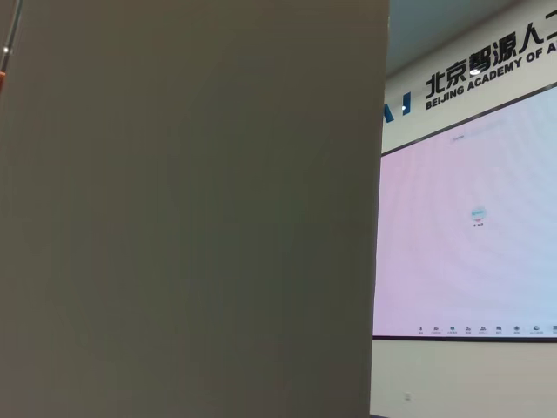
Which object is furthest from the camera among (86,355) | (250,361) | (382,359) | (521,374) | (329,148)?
(382,359)

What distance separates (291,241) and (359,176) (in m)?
0.12

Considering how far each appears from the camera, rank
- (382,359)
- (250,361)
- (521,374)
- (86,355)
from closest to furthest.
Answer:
(86,355)
(250,361)
(521,374)
(382,359)

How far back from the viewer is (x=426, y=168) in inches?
229.81

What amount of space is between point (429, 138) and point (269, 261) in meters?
5.57

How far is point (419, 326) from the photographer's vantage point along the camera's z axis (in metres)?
6.07

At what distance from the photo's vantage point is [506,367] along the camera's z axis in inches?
194.93

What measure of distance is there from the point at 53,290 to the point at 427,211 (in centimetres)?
570.1

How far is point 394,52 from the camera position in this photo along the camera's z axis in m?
6.08

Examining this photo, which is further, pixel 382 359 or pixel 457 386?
pixel 382 359

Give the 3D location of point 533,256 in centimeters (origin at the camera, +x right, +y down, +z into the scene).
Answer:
(227.4, 42.1, 486.7)

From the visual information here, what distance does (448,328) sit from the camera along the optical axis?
573.5cm

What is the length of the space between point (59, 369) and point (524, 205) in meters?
5.13

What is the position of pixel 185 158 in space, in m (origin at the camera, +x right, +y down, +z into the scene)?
(-0.092, -0.048, 0.494)

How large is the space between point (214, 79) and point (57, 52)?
5.56 inches

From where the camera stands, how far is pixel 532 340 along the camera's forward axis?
4861 mm

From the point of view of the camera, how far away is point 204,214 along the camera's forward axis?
1.620ft

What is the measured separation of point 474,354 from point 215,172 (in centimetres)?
538.2

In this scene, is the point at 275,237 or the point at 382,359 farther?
the point at 382,359

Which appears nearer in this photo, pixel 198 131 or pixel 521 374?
pixel 198 131

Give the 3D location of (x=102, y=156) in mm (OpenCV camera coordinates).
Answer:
(-157, -47, 458)

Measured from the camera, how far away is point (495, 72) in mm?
5261

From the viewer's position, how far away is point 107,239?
44.8cm
